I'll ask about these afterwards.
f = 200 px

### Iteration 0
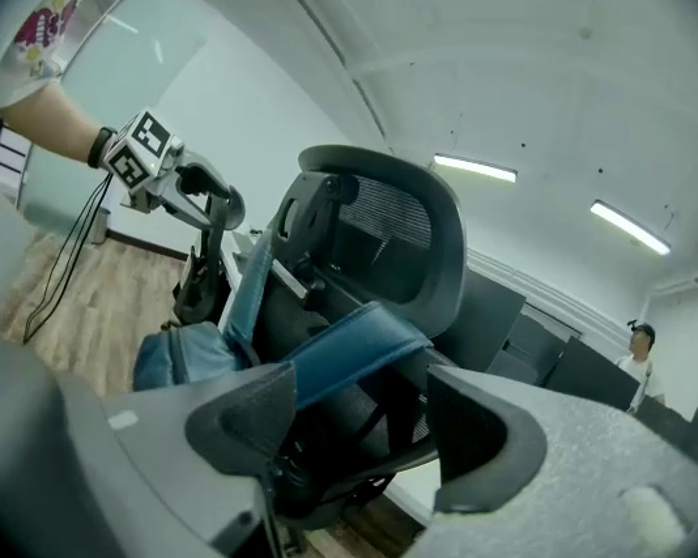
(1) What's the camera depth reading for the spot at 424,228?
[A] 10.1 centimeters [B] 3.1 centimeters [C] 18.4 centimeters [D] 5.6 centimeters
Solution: C
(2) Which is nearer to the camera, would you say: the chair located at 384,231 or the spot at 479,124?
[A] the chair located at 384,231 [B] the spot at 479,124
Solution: A

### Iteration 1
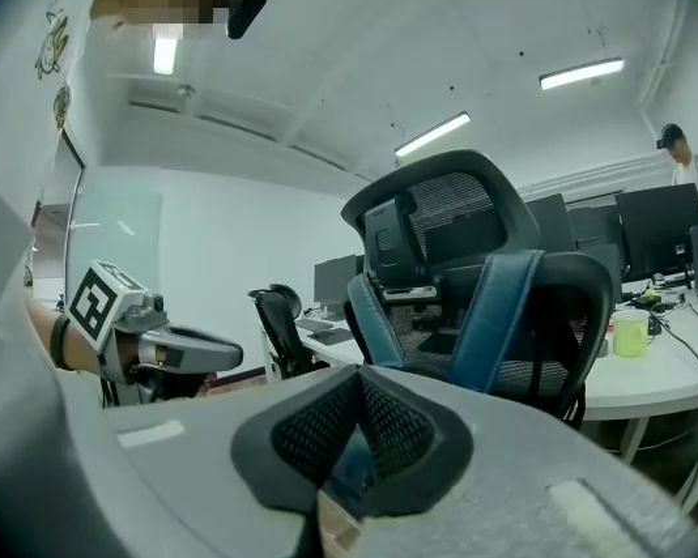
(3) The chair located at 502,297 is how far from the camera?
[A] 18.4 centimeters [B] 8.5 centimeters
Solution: A
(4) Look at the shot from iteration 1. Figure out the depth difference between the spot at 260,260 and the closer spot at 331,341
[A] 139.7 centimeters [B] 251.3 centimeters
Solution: A
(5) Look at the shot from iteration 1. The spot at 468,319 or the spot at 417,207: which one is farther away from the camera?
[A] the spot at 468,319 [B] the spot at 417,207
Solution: B
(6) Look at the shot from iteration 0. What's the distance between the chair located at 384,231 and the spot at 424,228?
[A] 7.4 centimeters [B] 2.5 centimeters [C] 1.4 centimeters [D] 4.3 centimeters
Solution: D
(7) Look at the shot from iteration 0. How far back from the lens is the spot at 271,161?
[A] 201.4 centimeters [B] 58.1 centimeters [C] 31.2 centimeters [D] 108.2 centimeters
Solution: A
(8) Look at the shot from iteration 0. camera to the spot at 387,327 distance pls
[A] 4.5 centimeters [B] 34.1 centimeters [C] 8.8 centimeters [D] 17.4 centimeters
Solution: D
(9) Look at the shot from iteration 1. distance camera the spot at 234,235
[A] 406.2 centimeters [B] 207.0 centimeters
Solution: B
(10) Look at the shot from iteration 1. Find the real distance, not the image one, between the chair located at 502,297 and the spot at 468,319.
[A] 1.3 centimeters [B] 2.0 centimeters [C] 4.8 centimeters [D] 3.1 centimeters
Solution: C
